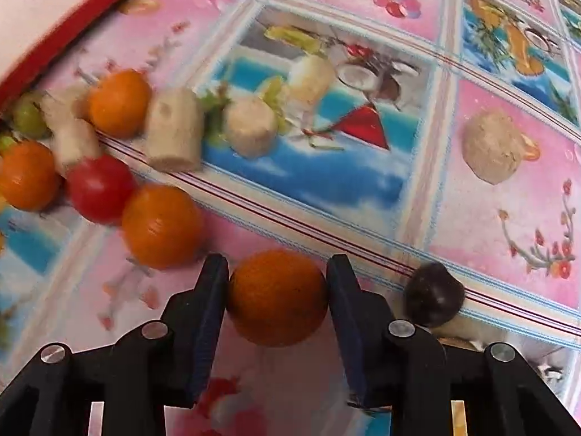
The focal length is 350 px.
Suppose the beige chunk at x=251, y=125 and the orange at x=276, y=292 were aligned directly in front of the lens, one behind the other. Which would be hidden, the orange at x=276, y=292 or the beige chunk? The beige chunk
Which would a lidar pulse from the camera bounce back from sooner: the beige chunk or the orange at x=276, y=292? The orange
From the viewpoint of someone looking back toward the camera, is the beige chunk left of the tomato at x=100, y=184? Yes
If the image is turned a quarter turn clockwise, does the tomato at x=100, y=184 end up higher or lower than the beige chunk? Higher
